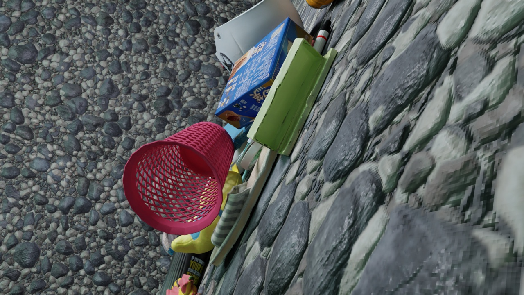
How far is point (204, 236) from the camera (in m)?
0.805
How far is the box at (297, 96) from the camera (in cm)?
62.5
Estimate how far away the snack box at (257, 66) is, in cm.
76.6
